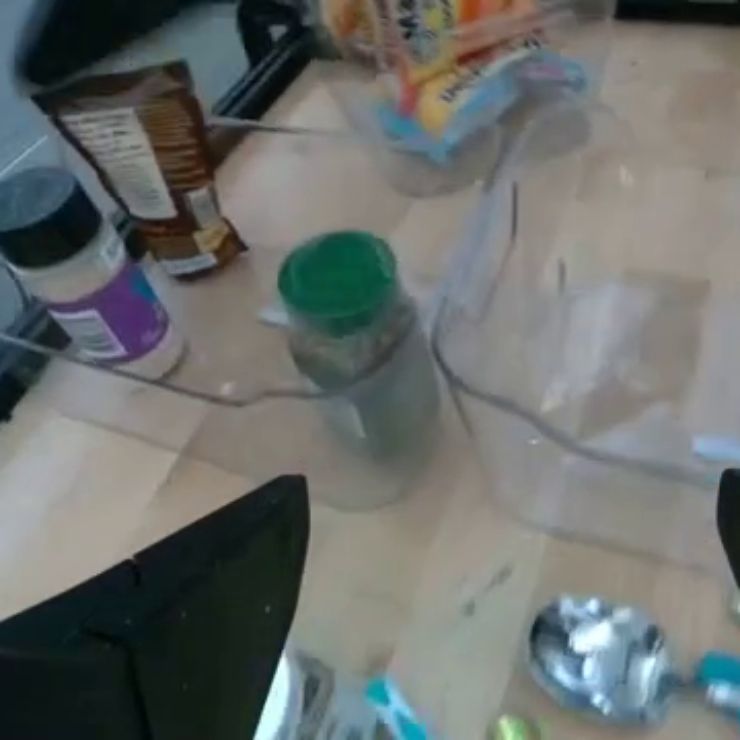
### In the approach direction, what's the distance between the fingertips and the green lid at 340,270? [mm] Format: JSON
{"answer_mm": 144}

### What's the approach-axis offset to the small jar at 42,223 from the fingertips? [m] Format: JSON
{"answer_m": 0.190}

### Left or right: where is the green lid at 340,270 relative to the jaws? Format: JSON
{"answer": "left"}

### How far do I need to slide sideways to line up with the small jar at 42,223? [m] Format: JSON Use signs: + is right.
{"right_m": -0.183}

